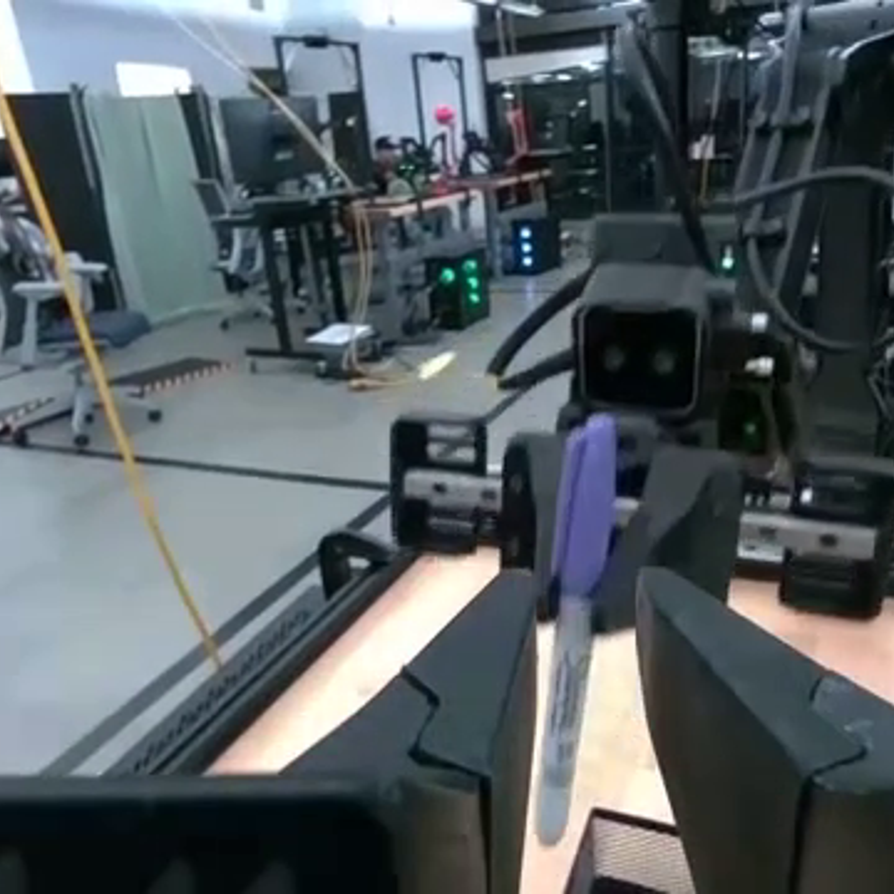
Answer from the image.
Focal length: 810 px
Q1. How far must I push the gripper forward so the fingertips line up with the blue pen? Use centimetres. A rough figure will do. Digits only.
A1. 11

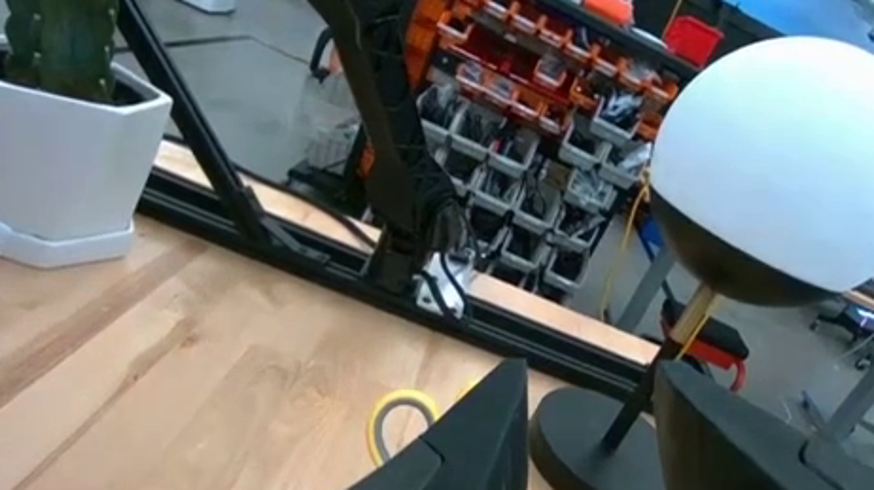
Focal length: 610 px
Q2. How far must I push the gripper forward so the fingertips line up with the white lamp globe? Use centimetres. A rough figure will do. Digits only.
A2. 30

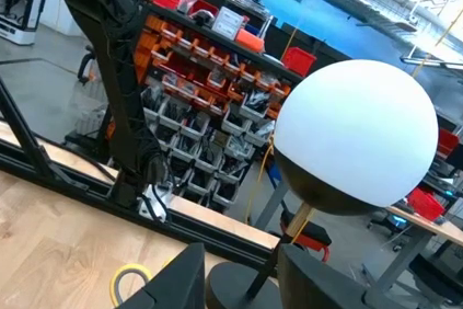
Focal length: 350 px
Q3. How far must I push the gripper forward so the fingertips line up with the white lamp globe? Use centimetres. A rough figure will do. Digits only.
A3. 30

